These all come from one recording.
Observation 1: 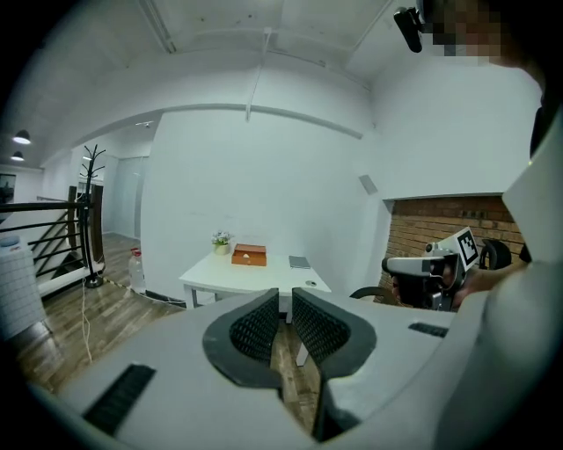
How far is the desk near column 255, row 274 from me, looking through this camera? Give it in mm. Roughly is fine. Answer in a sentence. In this image, the depth of the desk near column 255, row 274 is roughly 775mm.
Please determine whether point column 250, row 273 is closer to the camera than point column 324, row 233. Yep.
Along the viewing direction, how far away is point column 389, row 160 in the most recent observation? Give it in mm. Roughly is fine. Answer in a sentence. Looking through the camera, point column 389, row 160 in the most recent observation is about 1049mm away.
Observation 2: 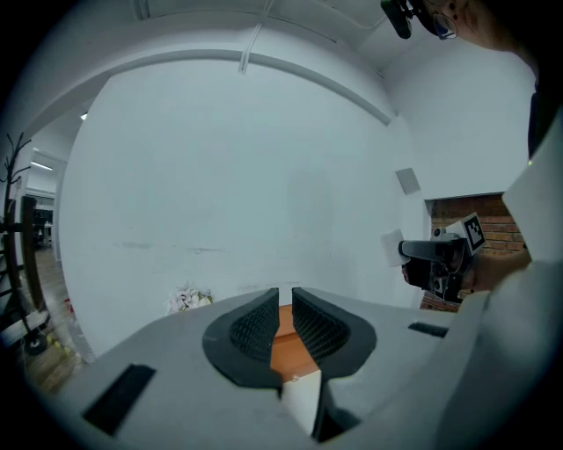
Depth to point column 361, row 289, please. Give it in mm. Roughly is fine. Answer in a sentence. The camera depth at point column 361, row 289 is 703mm.
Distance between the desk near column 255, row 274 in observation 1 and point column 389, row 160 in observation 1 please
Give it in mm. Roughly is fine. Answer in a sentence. distance from the desk near column 255, row 274 in observation 1 to point column 389, row 160 in observation 1 is roughly 1590mm
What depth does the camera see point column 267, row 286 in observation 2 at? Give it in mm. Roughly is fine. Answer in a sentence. Measured from the camera, point column 267, row 286 in observation 2 is 533mm away.
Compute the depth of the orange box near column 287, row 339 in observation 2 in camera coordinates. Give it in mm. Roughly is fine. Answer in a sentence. From the lens, the orange box near column 287, row 339 in observation 2 is about 350mm away.
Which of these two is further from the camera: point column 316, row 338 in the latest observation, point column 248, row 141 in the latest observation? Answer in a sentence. Of the pair point column 316, row 338 in the latest observation and point column 248, row 141 in the latest observation, the one farther out is point column 248, row 141 in the latest observation.
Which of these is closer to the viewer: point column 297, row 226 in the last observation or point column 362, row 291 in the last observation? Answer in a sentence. Of point column 297, row 226 in the last observation and point column 362, row 291 in the last observation, the one in front from the camera's view is point column 297, row 226 in the last observation.
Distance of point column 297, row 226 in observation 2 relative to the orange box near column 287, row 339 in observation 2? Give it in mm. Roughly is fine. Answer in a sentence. The segment joining the orange box near column 287, row 339 in observation 2 and point column 297, row 226 in observation 2 has a length of 426mm.
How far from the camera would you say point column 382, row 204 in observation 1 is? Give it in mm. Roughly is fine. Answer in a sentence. From where the picture was taken, point column 382, row 204 in observation 1 is about 1180mm away.
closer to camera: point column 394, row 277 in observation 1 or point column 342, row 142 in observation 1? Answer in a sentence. Point column 394, row 277 in observation 1 and point column 342, row 142 in observation 1 differ in depth, and the closer of them is point column 394, row 277 in observation 1.
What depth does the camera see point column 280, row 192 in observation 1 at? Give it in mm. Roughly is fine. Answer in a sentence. The picture puts point column 280, row 192 in observation 1 at a depth of 1191mm.
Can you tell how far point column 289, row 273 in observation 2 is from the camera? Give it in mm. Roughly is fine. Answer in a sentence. Point column 289, row 273 in observation 2 sits 563mm from the camera.
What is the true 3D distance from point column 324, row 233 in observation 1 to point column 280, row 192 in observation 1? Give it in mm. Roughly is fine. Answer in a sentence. The estimated distance from point column 280, row 192 in observation 1 to point column 324, row 233 in observation 1 is 592mm.
